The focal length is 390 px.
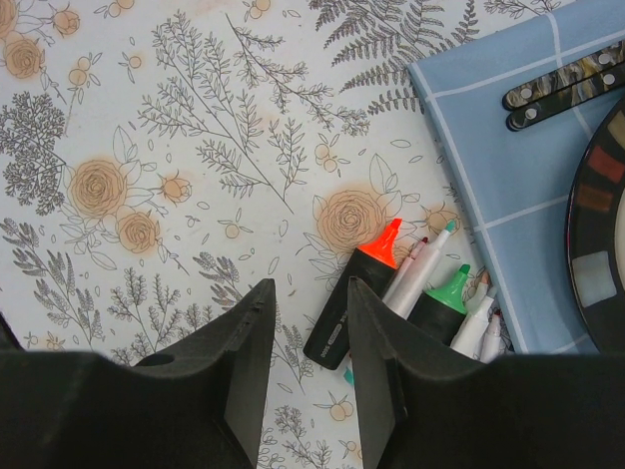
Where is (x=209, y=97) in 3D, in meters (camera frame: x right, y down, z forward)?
(-0.068, -0.090, 0.257)

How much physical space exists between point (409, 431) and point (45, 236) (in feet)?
0.945

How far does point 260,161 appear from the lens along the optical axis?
253 mm

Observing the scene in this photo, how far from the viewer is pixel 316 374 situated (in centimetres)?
24.7

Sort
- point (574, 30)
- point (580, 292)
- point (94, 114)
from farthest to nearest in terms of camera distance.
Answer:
point (94, 114) → point (574, 30) → point (580, 292)

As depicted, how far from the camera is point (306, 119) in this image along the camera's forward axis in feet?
0.821

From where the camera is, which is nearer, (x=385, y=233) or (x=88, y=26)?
(x=385, y=233)

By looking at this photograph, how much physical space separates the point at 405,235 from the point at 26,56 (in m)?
0.285

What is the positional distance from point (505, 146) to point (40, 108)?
306 millimetres

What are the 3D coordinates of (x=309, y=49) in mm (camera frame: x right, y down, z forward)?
(-2, -118, 251)

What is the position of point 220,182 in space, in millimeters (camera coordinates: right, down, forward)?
(-60, -34, 255)

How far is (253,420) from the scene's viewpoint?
0.099 meters

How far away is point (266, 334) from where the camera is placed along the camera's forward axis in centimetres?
11.9

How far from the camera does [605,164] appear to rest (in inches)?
8.23

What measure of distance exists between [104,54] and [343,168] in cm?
18.0

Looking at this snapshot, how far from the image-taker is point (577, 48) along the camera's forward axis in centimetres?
22.8

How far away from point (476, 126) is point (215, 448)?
8.86 inches

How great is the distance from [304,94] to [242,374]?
0.677 feet

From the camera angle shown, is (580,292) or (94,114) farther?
(94,114)

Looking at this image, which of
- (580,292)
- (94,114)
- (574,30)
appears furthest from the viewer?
(94,114)

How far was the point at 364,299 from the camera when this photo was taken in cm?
11.7

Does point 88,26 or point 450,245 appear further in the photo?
point 88,26

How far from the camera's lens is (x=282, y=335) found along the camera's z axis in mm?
250
